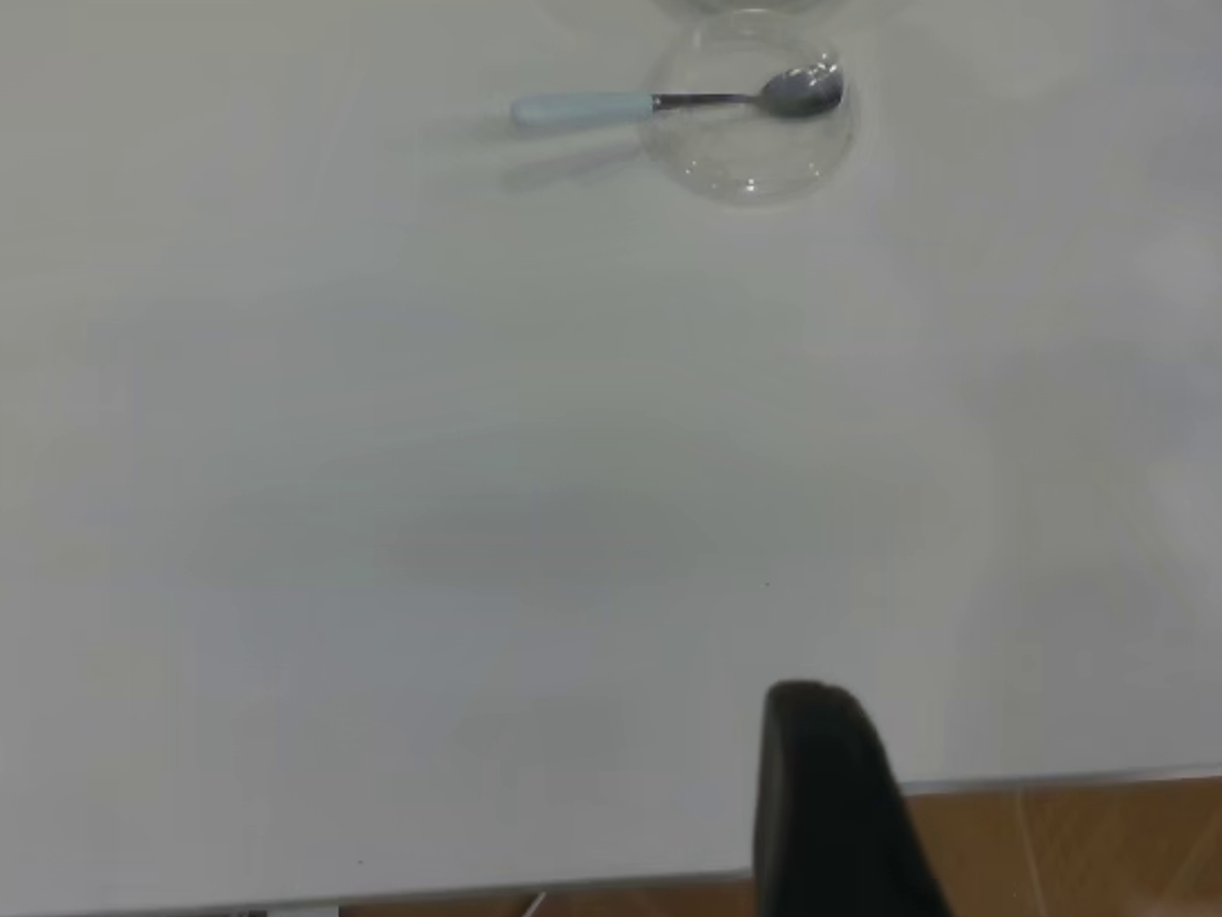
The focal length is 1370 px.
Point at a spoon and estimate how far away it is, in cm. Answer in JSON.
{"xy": [803, 90], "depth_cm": 57.4}
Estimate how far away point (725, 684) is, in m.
0.472
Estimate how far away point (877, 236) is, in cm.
54.7
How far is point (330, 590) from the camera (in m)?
0.489
